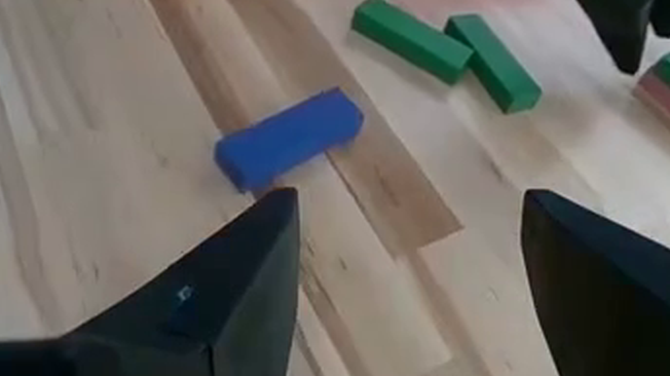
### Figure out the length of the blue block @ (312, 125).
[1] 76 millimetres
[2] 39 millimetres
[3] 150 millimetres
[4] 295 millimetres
1

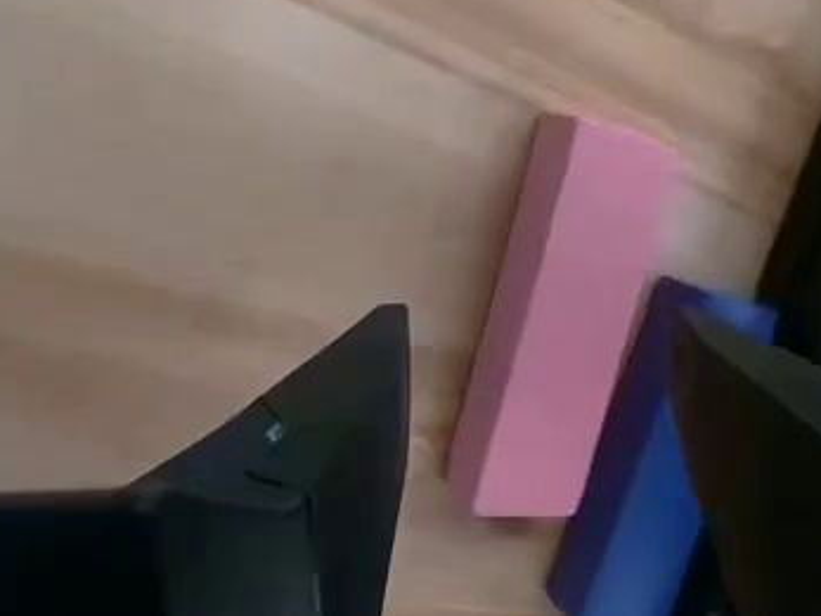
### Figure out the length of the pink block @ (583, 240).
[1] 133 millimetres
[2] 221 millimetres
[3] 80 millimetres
3

